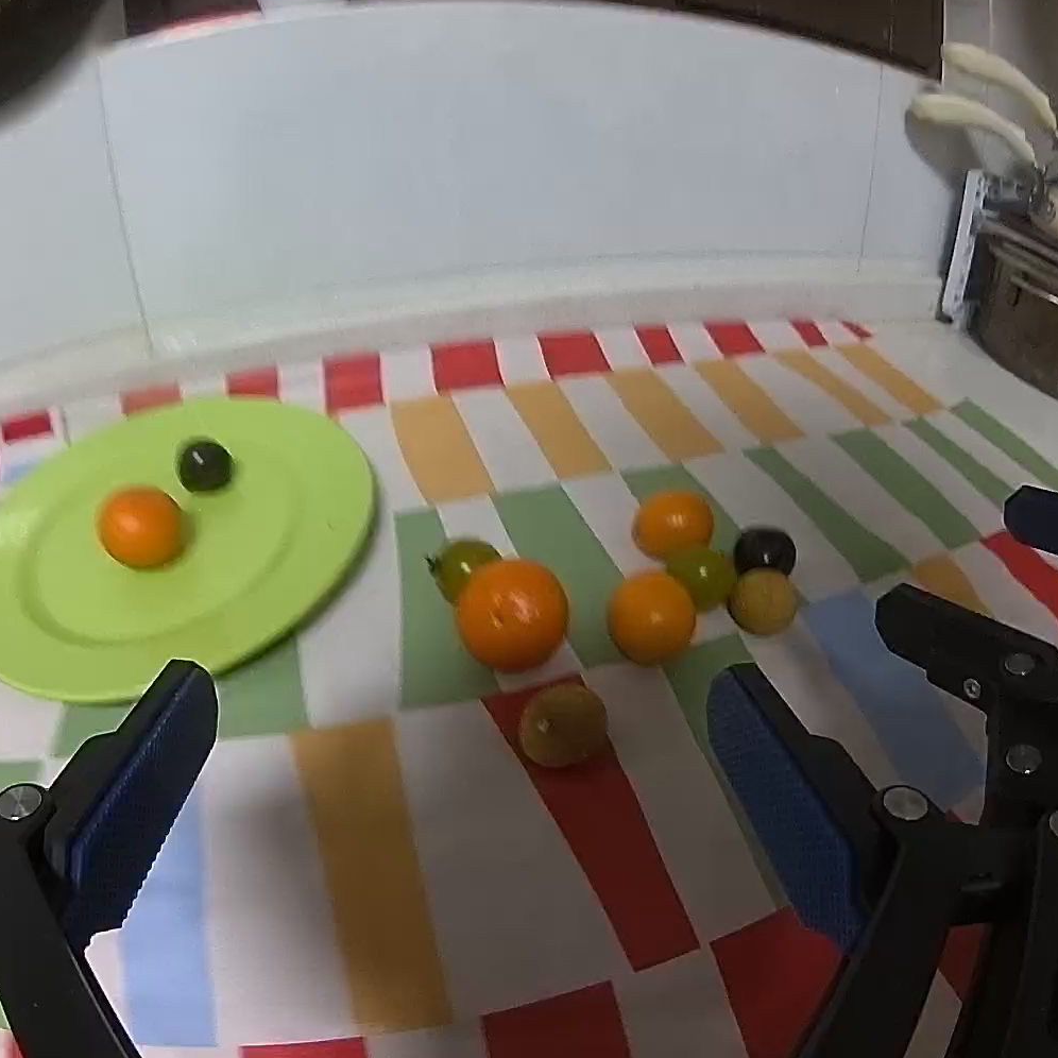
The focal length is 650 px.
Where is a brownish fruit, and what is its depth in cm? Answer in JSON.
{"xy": [563, 724], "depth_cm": 19.2}
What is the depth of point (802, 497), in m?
0.309
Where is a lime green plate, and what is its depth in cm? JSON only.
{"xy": [269, 576], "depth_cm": 26.7}
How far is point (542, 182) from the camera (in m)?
0.396
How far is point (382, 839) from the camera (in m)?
0.181
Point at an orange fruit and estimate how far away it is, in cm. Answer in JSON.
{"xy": [138, 525], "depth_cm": 26.2}
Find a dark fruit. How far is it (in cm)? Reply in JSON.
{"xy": [205, 464], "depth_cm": 31.4}
